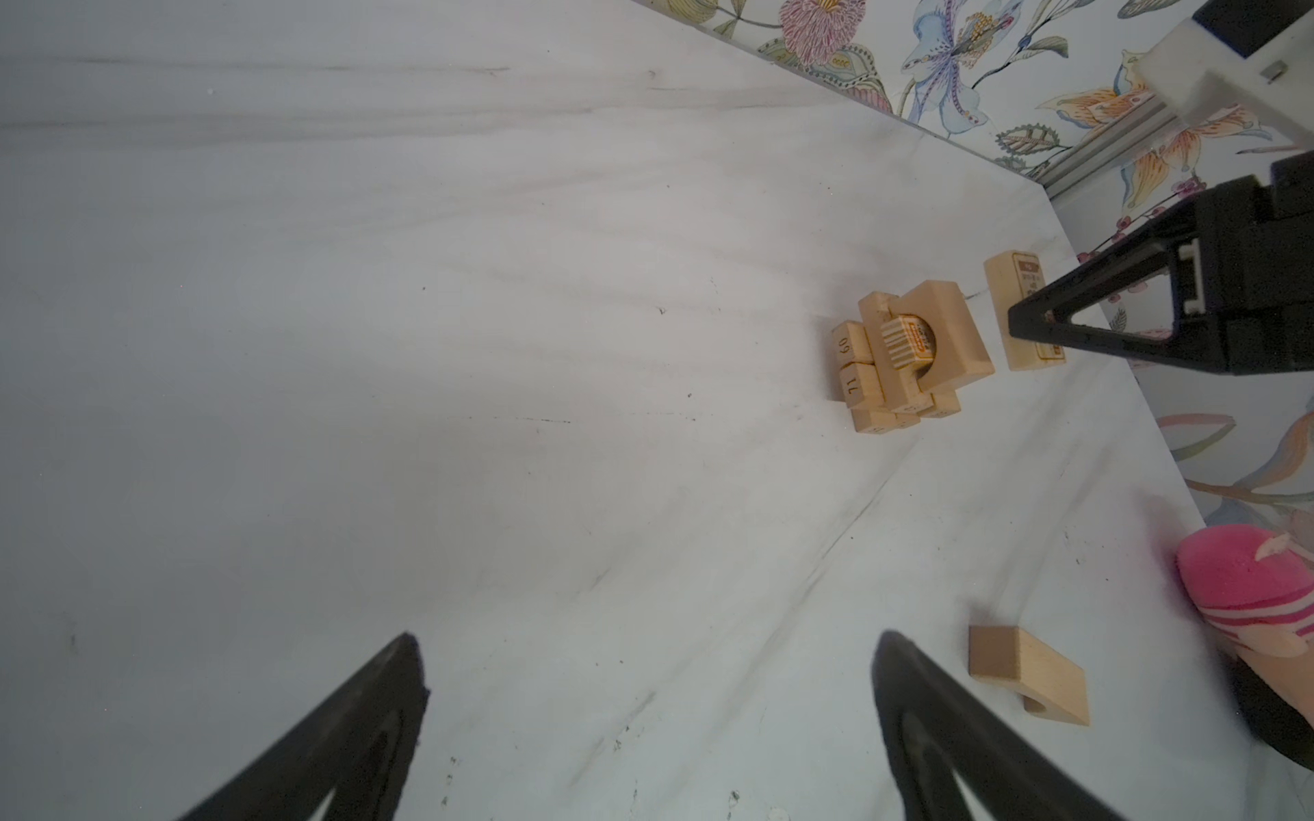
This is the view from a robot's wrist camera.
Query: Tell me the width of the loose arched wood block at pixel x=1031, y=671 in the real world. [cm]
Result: 3.4 cm.
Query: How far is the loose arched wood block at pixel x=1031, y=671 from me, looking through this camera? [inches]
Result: 10.3 in.
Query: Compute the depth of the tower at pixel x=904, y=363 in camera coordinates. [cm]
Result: 27.8 cm.
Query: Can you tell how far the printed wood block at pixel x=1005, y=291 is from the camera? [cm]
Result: 24.9 cm.
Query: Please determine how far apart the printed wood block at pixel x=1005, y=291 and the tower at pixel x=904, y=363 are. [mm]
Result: 60 mm.
